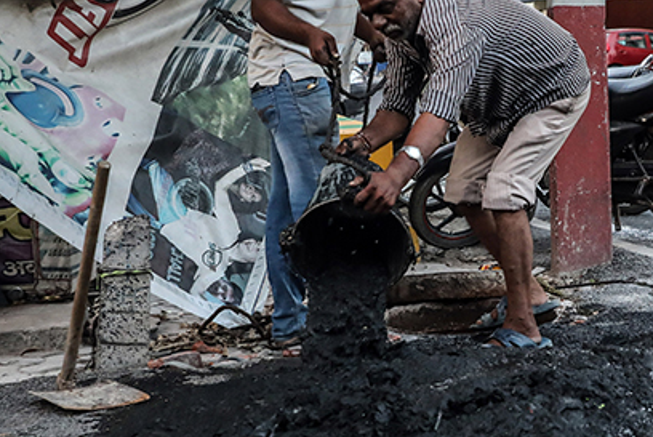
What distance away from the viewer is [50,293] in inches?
241

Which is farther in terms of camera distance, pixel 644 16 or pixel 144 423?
pixel 644 16

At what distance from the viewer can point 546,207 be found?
9018 mm

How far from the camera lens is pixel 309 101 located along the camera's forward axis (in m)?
4.87

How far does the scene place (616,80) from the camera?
7.35 meters

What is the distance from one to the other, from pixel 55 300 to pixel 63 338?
28.4 inches

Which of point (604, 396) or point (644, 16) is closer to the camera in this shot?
point (604, 396)

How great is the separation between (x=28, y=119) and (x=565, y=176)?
280 cm

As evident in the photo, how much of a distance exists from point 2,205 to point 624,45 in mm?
20646

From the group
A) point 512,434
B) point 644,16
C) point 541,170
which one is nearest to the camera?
point 512,434

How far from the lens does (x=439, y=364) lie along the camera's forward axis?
4.21m

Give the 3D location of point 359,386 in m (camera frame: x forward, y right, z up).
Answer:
(3.78, 0.11, -0.53)

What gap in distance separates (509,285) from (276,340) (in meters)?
1.06

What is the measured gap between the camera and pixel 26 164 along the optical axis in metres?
5.51

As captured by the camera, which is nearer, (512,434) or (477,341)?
(512,434)

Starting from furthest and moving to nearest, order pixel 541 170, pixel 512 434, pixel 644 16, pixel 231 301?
pixel 644 16 → pixel 231 301 → pixel 541 170 → pixel 512 434

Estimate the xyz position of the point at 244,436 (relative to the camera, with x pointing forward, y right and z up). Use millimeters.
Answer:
(3621, -246, -657)

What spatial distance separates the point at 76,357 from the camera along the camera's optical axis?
4.64 meters

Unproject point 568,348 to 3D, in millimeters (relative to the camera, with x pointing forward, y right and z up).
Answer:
(4503, 932, -499)

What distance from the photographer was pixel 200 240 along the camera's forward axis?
5630 millimetres

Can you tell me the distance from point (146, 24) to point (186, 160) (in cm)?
69

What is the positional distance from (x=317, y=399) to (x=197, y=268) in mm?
1979

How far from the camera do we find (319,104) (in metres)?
4.90
